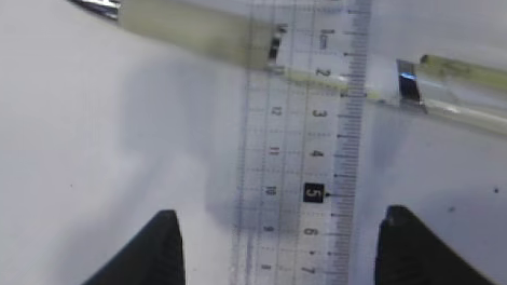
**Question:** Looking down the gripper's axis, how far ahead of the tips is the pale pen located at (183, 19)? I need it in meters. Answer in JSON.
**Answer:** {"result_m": 0.030}

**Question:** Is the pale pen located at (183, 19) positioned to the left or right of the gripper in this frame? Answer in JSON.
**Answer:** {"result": "left"}

